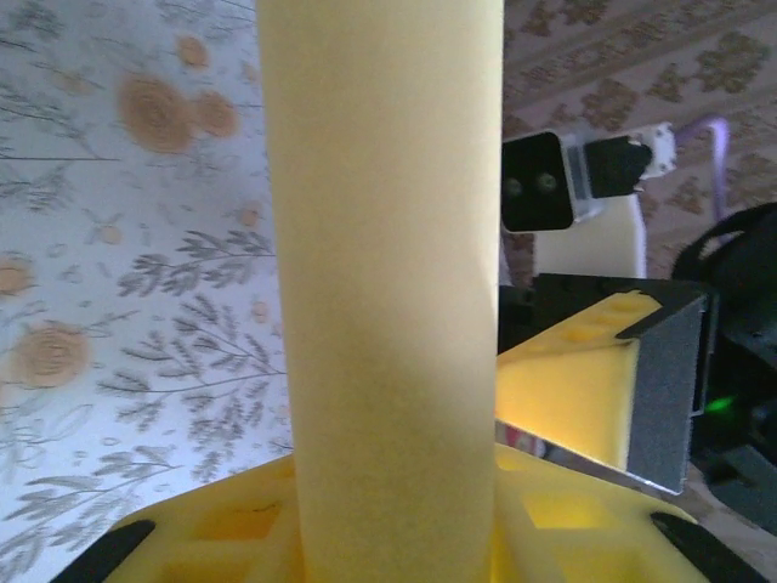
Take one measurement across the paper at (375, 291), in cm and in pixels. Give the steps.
Actual size ≈ 2.4 cm
Opposite edges: (282, 291), (495, 291)
Size in the image = 495 - 282 = 213 px
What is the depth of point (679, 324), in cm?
13.0
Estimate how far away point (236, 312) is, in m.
0.29
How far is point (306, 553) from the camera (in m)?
0.06
